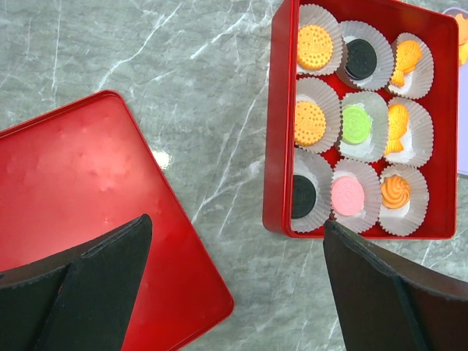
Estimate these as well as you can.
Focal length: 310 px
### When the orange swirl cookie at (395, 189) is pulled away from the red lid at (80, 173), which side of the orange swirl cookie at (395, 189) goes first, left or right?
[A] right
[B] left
[A] right

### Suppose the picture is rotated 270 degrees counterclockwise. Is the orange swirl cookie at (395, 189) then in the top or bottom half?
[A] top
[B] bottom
[B] bottom

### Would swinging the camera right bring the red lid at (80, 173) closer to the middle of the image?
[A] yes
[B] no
[B] no

